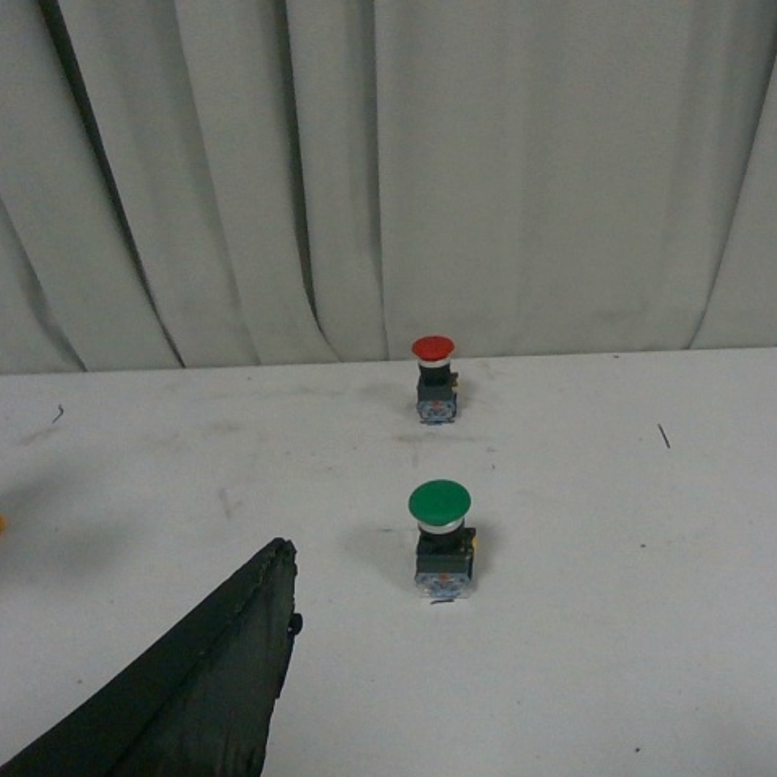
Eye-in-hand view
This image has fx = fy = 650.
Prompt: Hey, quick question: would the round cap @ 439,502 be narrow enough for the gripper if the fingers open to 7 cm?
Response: yes

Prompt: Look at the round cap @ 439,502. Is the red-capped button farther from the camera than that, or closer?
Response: farther

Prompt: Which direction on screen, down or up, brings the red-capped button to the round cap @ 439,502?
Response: down

